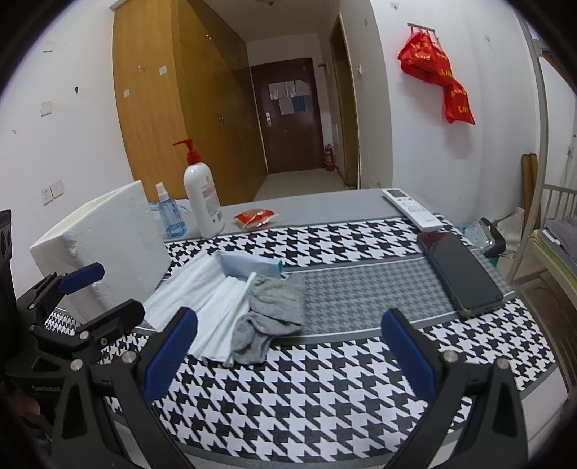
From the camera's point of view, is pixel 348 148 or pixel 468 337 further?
pixel 348 148

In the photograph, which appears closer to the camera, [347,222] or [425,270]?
[425,270]

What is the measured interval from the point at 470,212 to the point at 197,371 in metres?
1.824

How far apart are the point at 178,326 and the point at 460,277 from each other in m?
0.290

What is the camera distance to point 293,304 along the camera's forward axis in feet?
0.682

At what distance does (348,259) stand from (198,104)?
1.687 metres

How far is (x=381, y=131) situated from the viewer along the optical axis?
1.225 meters

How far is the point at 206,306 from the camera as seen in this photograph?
0.236 m

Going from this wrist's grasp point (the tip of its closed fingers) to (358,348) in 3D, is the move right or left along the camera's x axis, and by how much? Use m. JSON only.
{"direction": "right", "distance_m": 0.064}

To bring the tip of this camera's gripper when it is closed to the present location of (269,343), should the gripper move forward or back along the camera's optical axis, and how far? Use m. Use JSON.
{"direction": "forward", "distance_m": 0.068}

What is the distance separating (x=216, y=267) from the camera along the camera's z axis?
0.267m

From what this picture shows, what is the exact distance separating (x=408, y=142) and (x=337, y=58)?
1.776m

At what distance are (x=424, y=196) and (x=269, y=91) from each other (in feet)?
10.269

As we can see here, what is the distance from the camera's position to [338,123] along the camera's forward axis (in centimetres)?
257.4

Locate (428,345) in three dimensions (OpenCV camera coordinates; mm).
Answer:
(57, 40, 70)

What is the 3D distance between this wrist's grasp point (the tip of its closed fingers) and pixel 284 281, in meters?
0.104

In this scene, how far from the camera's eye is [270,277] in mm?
256

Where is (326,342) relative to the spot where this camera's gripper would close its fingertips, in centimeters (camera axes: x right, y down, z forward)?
(3.5, 5.7, 6.8)

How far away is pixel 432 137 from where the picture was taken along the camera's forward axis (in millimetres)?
1016

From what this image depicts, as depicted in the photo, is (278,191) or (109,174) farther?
(278,191)

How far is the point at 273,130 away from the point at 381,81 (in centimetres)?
275.0

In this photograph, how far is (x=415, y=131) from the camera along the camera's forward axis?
1.014 metres

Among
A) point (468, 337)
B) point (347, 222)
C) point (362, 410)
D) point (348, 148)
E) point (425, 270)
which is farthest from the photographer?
point (348, 148)

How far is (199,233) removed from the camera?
17.67 inches

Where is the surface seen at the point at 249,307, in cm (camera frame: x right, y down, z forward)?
(-4.3, 6.9, 23.5)

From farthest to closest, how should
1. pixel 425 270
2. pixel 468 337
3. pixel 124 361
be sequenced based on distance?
pixel 425 270 > pixel 468 337 > pixel 124 361

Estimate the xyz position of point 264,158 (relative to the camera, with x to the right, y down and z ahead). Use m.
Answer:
(-0.420, -1.511, 3.642)
